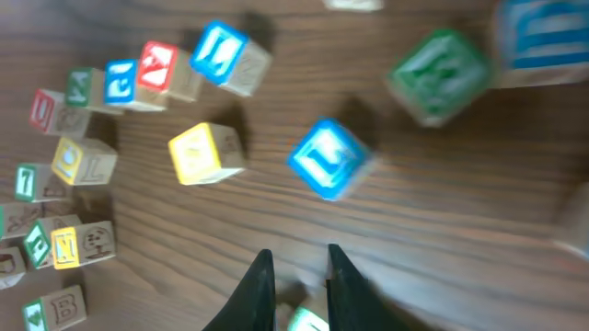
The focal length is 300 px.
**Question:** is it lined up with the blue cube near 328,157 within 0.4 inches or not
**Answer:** Nope

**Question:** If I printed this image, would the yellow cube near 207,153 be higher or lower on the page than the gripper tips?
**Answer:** The yellow cube near 207,153 is higher in the image.

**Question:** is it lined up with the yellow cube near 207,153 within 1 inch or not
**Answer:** Nope

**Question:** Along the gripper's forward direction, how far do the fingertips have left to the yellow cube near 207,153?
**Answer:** Approximately 8.8 centimetres.

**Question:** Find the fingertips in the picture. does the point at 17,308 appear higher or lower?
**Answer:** In the picture, the point at 17,308 appears lower than the fingertips.

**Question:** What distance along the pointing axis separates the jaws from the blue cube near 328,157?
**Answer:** About 6.1 centimetres along the axis.

